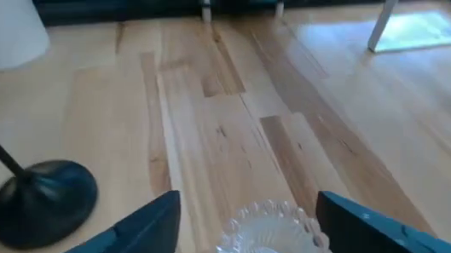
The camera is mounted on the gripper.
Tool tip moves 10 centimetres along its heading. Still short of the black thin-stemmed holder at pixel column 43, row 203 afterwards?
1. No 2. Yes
1.
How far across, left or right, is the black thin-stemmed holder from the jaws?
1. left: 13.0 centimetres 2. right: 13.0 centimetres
1.
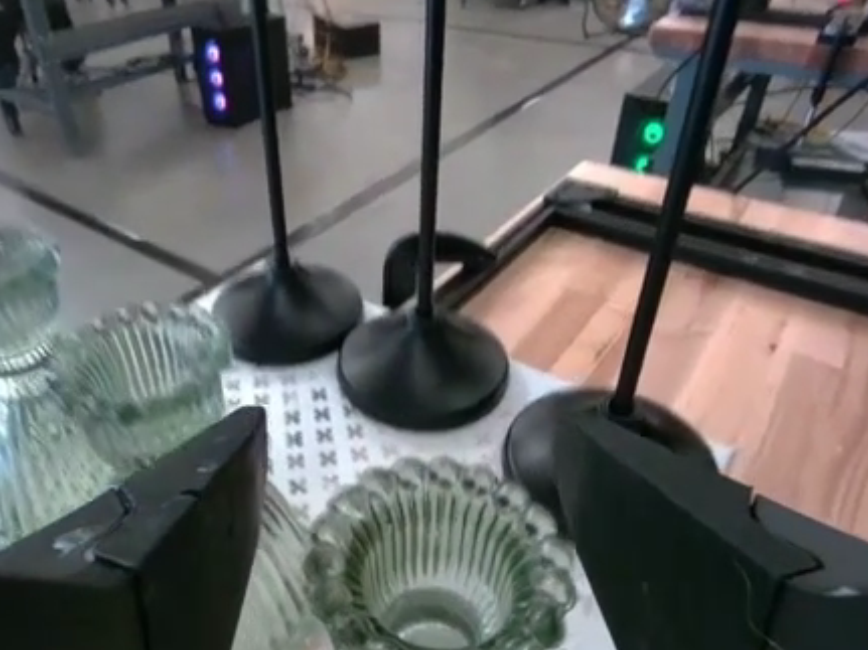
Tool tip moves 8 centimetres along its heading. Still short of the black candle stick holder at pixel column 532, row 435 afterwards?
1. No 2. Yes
2.
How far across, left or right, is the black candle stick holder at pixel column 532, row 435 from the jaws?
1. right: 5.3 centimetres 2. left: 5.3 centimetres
1.
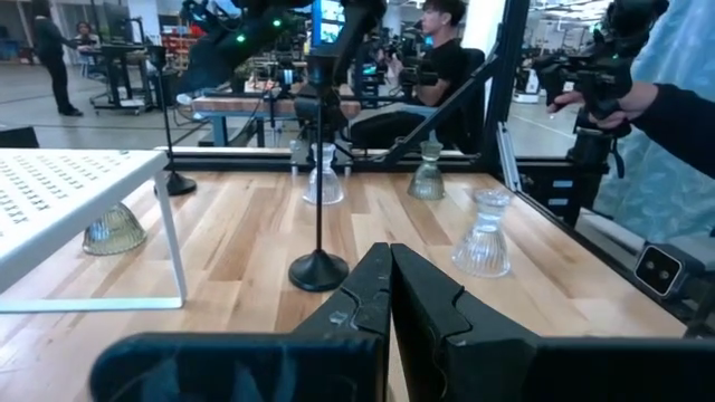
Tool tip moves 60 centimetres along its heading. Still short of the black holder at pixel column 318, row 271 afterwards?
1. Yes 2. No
2.
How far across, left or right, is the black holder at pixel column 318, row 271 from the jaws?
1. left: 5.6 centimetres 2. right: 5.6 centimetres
1.
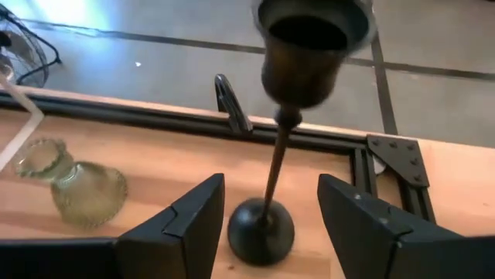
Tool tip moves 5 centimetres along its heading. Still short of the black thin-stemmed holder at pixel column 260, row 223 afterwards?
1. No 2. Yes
2.
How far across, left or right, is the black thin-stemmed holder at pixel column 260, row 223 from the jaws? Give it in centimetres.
left: 0.3 centimetres
